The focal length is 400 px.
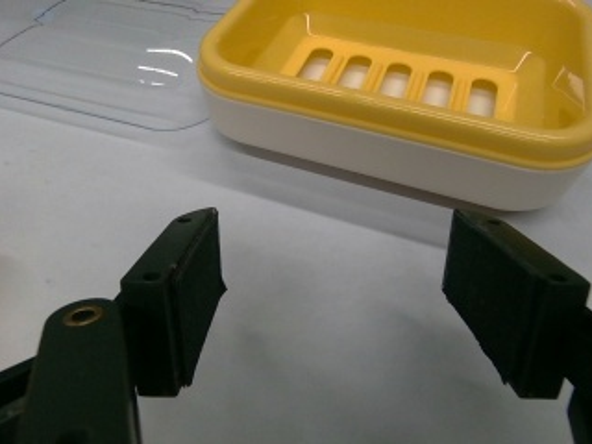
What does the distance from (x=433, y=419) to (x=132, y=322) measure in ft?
0.25

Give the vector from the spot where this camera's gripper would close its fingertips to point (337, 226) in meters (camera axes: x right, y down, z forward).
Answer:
(0.004, -0.005, 0.022)

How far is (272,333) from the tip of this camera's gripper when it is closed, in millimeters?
30

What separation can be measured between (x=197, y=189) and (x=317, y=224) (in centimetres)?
4.6

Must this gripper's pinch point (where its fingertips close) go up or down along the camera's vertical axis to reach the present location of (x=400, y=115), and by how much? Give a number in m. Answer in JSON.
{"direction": "up", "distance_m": 0.037}

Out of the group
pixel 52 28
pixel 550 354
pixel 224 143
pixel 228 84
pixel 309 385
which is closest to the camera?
pixel 550 354

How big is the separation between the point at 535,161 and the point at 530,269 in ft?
0.17

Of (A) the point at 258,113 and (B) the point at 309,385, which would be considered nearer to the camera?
(B) the point at 309,385

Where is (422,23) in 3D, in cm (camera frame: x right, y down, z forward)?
(5.4, -8.5, 17.0)

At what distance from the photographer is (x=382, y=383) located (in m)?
0.10

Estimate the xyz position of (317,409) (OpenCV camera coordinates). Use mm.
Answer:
(5, 48, 102)

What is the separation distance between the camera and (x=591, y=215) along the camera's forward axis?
13.6cm

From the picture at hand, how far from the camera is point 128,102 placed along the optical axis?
0.577 feet

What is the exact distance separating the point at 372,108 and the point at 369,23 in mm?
83

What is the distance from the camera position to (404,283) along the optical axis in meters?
0.12

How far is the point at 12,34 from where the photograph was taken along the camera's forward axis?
0.21 metres

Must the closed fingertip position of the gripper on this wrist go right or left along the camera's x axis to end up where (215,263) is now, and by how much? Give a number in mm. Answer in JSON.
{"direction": "left", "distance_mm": 28}

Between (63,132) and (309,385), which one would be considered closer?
(309,385)

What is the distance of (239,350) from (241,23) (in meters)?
0.12

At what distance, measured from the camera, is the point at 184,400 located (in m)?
0.10

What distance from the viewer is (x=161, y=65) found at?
19.2 cm

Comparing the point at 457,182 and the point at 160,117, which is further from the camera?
the point at 160,117

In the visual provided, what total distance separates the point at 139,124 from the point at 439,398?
0.485 ft

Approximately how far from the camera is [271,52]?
0.17 metres

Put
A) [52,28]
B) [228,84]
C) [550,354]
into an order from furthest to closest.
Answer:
[52,28] → [228,84] → [550,354]

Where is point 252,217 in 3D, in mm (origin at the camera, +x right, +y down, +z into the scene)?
(-15, -2, 138)

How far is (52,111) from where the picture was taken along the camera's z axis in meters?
0.17
